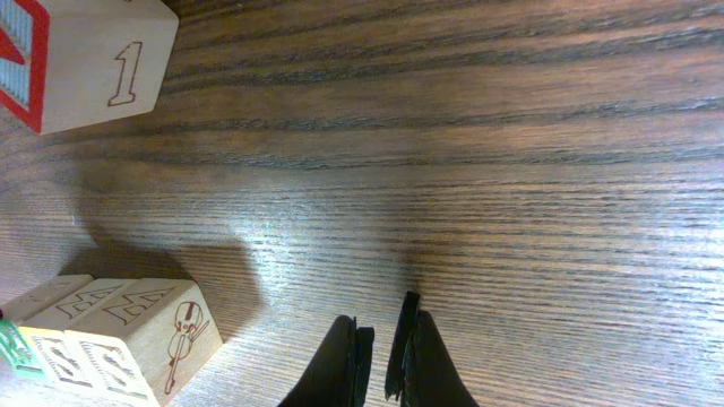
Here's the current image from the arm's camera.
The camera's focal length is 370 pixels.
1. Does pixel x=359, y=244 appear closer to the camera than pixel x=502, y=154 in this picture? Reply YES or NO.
NO
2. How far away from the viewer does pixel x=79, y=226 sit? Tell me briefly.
It's roughly 15.1 cm from the lens.
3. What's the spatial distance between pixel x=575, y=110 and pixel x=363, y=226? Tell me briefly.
That's roughly 5.5 cm.
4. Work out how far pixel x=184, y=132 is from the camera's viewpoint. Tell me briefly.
The depth is 11.0 cm.
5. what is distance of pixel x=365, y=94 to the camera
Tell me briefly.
I'd estimate 8.5 cm.
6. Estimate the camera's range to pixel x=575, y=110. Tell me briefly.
Around 7.1 cm.
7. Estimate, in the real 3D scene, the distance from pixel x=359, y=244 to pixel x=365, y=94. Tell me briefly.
Straight line: 4.1 cm.
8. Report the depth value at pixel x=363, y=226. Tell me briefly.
The depth is 9.9 cm.
